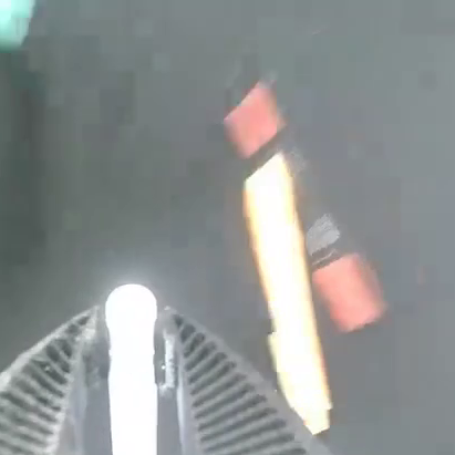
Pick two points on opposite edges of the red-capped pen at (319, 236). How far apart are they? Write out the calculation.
Physical size ≈ 15.7 cm
Endpoints: (242, 99), (369, 323)
Apparent size = √((369 - 242)² + (323 - 99)²) = 257 px
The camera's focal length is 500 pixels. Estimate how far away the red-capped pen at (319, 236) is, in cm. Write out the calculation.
Depth = focal length × physical size / apparent size = 500 × 15.7 / 257 = 30.5 cm
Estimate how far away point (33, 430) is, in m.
0.09
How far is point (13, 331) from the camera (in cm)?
24.7
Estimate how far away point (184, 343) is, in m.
0.12
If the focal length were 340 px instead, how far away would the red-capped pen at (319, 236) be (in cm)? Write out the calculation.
Depth = focal length × physical size / apparent size = 340 × 15.7 / 257 = 20.8 cm
